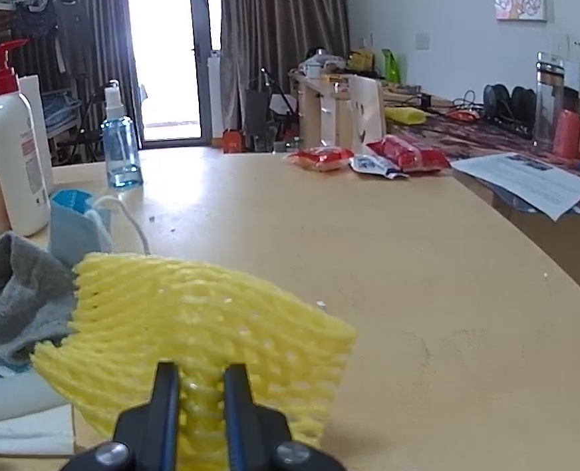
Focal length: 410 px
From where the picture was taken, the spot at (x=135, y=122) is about 353.9 centimetres away.
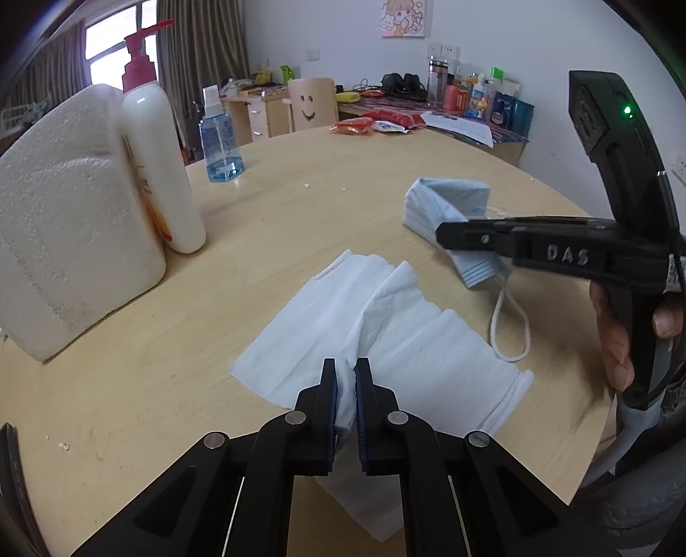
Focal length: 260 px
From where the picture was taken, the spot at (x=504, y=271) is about 14.7 centimetres away.
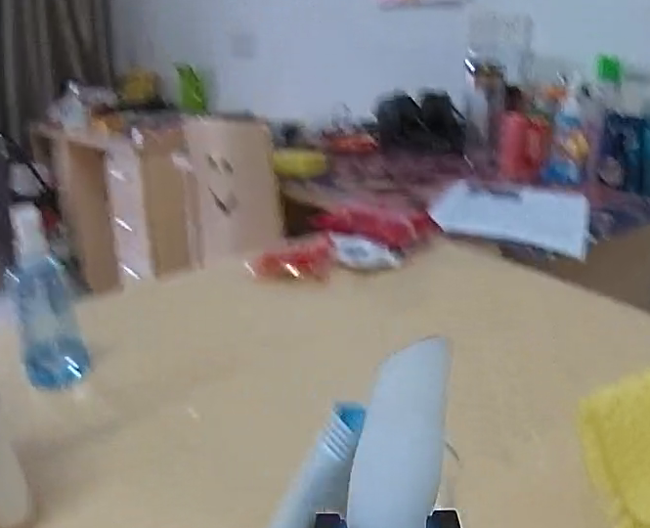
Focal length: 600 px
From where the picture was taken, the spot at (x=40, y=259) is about 37.5 centimetres away.
